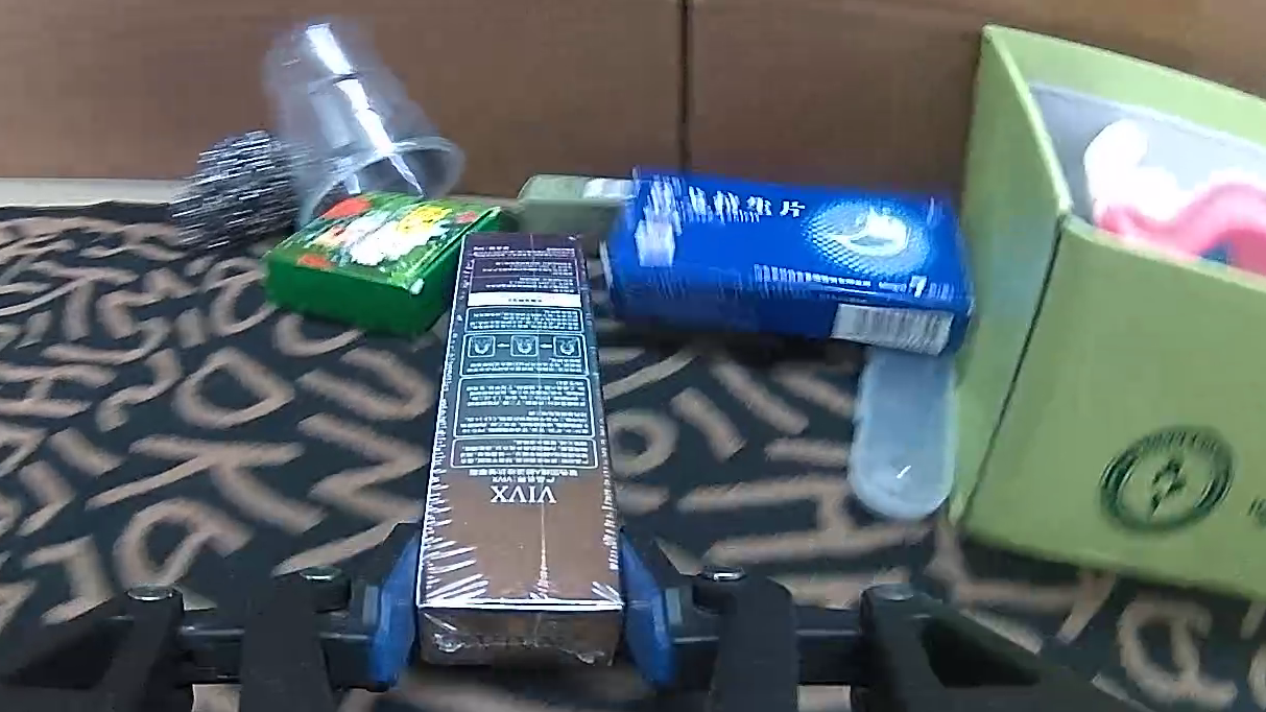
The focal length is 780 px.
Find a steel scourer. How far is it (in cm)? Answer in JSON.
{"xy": [239, 191], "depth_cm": 28.8}
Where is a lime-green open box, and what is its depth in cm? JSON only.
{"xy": [1173, 358], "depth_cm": 11.7}
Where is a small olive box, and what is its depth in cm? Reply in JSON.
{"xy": [563, 202], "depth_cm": 28.3}
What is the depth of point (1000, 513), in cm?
15.8
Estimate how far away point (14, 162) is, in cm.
41.2
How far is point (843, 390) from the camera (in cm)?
21.5
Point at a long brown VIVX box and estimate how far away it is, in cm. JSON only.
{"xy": [523, 421], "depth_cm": 15.1}
